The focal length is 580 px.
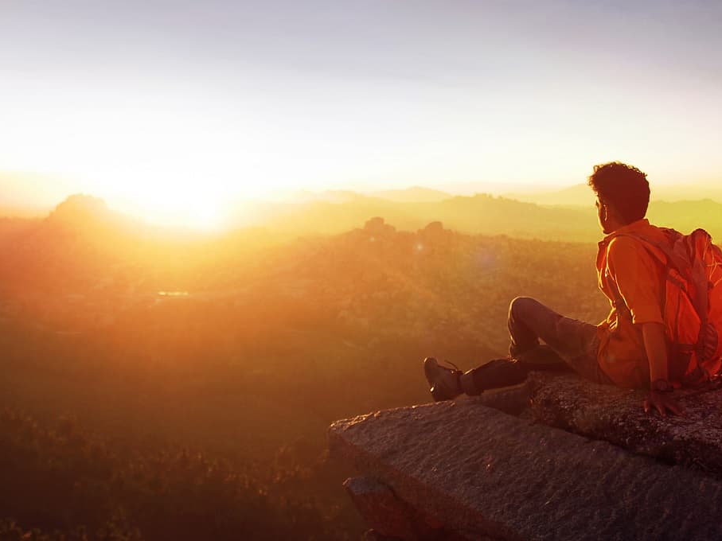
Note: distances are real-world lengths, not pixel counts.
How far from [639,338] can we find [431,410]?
2.07 meters

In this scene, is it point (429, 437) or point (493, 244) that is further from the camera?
point (493, 244)

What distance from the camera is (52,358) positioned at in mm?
18700

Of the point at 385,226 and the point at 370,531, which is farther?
the point at 385,226

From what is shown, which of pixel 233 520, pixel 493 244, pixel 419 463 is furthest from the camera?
pixel 493 244

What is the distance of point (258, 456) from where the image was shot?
12.5 metres

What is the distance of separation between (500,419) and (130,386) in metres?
14.5

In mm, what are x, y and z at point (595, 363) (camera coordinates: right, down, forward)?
(1893, 754, 4610)

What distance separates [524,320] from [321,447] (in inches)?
365

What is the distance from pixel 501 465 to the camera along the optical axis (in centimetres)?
436

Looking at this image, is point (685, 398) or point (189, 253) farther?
point (189, 253)

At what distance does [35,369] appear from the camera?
17.7 metres

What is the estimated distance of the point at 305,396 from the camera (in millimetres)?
17057

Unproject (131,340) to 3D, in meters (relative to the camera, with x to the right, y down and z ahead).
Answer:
(-8.27, 2.55, 21.06)

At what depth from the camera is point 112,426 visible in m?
13.4

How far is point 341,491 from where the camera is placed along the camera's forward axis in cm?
1154

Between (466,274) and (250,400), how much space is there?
1404cm

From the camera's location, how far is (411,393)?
17485 mm

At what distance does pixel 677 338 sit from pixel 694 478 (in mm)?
958

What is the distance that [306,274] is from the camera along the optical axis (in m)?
30.5

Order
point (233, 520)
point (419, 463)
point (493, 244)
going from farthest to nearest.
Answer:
1. point (493, 244)
2. point (233, 520)
3. point (419, 463)

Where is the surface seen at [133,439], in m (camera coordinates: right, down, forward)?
(-4.89, 3.64, 12.53)

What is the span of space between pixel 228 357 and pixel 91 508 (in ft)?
37.2
